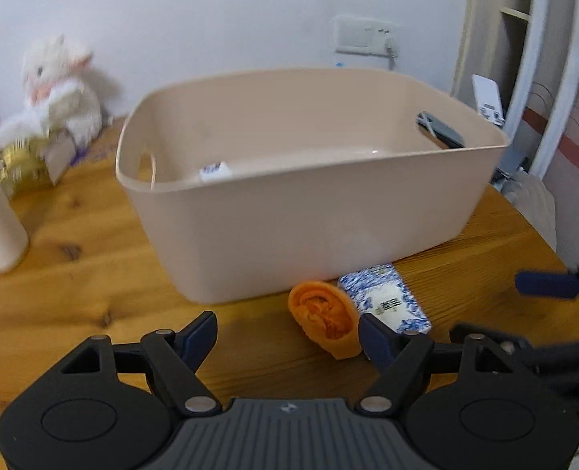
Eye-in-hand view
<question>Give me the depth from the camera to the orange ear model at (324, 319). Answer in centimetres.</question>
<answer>Close to 18.9 centimetres.</answer>
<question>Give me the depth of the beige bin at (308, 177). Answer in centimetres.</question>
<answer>Close to 13.8 centimetres.</answer>
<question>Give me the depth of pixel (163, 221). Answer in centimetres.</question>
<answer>Close to 13.8 centimetres.</answer>
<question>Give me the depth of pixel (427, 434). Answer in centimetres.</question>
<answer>Close to 4.5 centimetres.</answer>
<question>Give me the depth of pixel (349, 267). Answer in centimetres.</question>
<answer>Close to 21.3 centimetres.</answer>
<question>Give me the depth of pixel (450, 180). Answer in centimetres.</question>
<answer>Close to 17.8 centimetres.</answer>
